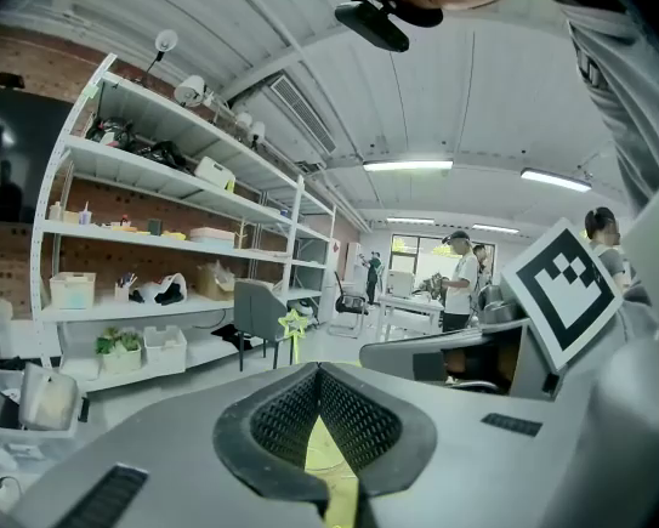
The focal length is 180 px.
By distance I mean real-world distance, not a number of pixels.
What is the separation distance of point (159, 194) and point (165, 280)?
1062 mm

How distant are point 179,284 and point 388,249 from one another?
7918 millimetres

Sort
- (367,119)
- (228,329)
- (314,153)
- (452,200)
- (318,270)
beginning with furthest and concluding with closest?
(452,200)
(318,270)
(314,153)
(367,119)
(228,329)

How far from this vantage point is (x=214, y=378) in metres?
1.562

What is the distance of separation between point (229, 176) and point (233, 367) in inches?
84.77

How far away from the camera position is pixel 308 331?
12.222ft

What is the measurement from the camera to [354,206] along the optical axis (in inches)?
260.37

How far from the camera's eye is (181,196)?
162.9 cm

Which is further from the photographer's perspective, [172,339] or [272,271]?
[272,271]

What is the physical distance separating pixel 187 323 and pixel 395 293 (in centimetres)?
287.9

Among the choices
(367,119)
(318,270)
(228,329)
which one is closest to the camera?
(228,329)

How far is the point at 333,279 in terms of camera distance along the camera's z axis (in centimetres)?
429.9

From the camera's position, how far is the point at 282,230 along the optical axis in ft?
9.133

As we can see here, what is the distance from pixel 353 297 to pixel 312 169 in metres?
3.050

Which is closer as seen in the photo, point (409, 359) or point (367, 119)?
point (409, 359)

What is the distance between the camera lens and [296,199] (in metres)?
2.629

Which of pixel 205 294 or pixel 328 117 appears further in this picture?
pixel 328 117

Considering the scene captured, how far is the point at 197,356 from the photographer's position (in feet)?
4.865

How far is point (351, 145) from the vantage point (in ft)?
11.205

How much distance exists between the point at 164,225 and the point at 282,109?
2222mm

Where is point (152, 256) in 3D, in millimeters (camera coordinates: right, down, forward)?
(-2024, -107, 1574)

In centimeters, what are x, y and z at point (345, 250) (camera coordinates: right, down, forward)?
(67.1, -57.0, 770.6)

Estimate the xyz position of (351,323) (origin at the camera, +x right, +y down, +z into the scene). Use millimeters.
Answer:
(598, 1600, 4749)
